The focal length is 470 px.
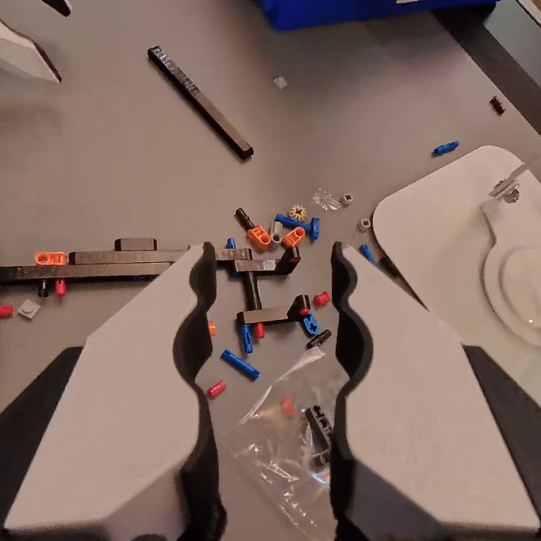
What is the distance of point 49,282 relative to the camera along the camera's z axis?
256mm

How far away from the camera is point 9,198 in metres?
0.271

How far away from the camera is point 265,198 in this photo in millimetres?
317

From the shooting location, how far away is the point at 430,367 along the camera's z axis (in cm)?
8.7

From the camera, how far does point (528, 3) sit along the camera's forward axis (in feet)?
1.645

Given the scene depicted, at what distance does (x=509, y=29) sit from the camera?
473 millimetres

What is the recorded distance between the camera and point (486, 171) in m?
0.378

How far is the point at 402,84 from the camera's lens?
0.399 meters

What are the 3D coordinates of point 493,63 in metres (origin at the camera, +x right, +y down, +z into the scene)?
(0.208, -0.189, 0.444)

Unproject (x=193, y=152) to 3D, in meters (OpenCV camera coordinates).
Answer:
(-0.049, -0.077, 0.317)

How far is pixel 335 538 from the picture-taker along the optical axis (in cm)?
23.8
